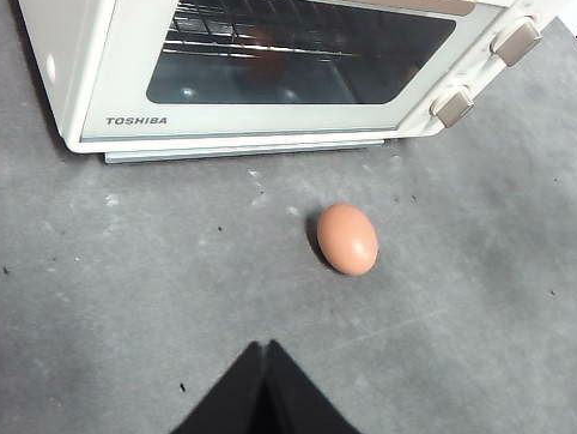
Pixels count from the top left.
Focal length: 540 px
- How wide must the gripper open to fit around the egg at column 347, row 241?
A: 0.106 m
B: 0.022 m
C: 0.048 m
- C
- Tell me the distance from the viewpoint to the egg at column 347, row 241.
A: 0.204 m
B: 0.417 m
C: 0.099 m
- B
